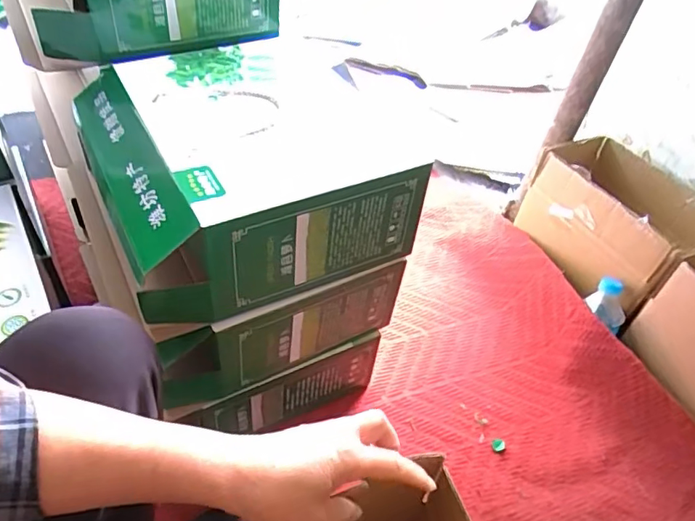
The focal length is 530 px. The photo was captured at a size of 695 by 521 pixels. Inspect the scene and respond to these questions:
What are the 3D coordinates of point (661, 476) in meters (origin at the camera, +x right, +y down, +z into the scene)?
(0.450, 0.311, 0.799)

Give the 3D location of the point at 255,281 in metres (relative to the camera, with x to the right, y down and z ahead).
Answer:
(-0.099, 0.022, 0.562)

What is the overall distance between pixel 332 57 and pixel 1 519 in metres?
1.666

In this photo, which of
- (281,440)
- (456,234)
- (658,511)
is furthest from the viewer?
(456,234)

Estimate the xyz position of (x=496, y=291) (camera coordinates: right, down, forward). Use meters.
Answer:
(0.280, 0.058, 1.030)

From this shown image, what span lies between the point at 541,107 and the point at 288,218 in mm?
1312

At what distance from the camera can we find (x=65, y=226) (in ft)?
3.553

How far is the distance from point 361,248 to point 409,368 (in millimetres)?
355

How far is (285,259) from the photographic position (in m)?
0.559

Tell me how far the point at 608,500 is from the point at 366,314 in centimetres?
43.5

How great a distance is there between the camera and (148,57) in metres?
0.709

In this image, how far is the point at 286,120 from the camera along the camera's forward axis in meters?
0.684

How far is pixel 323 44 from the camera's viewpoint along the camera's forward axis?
1.756 meters

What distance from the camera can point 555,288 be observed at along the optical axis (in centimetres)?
93.8

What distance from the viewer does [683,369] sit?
816 mm

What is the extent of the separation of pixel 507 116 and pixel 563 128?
657 millimetres

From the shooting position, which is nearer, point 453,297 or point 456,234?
point 453,297

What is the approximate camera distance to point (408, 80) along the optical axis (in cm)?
162.1

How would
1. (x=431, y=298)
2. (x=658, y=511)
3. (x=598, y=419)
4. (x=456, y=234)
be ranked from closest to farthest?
(x=658, y=511) < (x=598, y=419) < (x=431, y=298) < (x=456, y=234)

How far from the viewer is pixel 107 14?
26.39 inches

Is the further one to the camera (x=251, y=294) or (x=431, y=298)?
(x=431, y=298)

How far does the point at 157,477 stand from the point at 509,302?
2.654 ft

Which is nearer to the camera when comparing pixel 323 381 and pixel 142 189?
pixel 142 189
